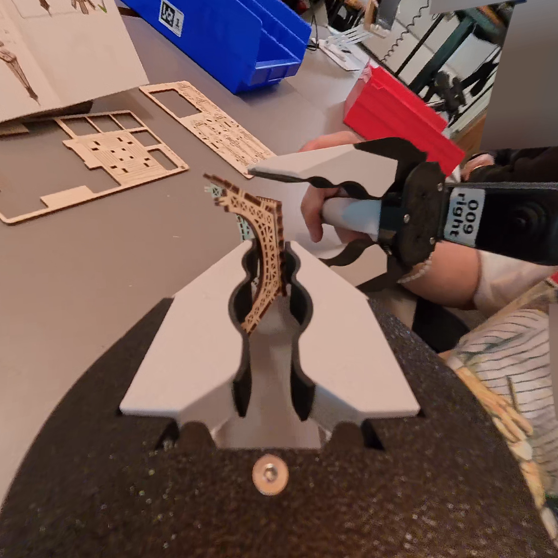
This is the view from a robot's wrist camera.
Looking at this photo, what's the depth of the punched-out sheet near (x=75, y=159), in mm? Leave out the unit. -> 239
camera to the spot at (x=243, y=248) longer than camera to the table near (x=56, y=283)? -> no
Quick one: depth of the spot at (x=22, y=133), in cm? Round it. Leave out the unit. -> 23
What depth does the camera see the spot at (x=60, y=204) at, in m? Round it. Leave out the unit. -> 0.21
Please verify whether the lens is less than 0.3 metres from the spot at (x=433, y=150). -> no
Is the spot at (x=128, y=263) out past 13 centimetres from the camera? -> yes
